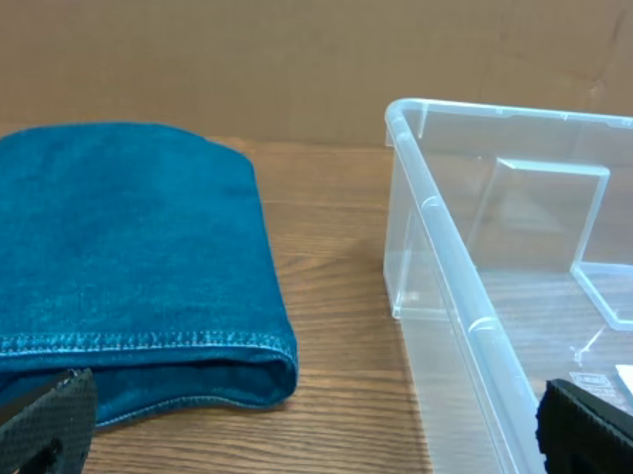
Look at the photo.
If the photo were mistakenly rotated 180 degrees and then flipped left-to-right, which side of centre would the container seen at x=576, y=232 be on, right or left? right
Sweeping sideways from the photo's centre, which direction gets you to the edge without ever passing the container seen at x=576, y=232, left or right? left
